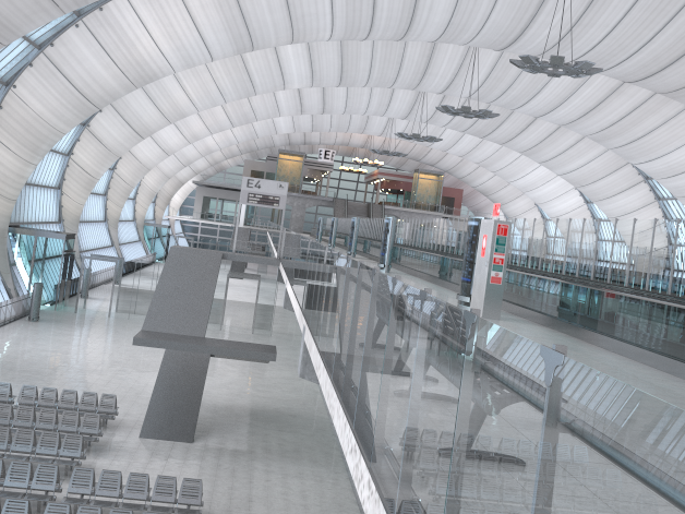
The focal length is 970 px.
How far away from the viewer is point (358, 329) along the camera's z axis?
22.2ft

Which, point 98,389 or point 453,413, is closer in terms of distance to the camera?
point 453,413

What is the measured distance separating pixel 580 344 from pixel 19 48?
3280cm

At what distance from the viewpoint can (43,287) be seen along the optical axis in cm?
5156

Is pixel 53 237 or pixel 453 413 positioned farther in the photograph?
pixel 53 237

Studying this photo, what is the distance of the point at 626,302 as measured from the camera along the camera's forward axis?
14.2 meters

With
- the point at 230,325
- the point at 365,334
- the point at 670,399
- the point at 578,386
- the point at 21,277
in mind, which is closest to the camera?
the point at 578,386

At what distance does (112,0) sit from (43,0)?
13.2 meters

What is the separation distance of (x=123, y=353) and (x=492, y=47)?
25.3 meters

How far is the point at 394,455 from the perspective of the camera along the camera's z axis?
4.60 metres

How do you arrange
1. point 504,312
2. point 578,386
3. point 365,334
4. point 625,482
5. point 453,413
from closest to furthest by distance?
point 625,482, point 578,386, point 453,413, point 365,334, point 504,312

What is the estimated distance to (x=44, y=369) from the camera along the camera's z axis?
3452 cm

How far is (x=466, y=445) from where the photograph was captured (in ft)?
10.5

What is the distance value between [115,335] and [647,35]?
28946 mm

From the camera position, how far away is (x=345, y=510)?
22061 mm

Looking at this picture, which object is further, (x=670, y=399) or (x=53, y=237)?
(x=53, y=237)

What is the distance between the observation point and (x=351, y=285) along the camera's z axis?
7.59m

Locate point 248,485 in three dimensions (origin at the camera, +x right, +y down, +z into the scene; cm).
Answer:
(-221, 535, 2310)

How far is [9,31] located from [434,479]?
29292mm

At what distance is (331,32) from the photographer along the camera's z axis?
48312 mm

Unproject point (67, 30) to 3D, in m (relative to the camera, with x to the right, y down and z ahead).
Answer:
(-12.01, -9.91, 42.15)

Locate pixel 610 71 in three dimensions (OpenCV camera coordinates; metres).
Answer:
(14.39, -9.96, 51.18)

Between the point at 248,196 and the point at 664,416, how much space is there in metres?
31.4
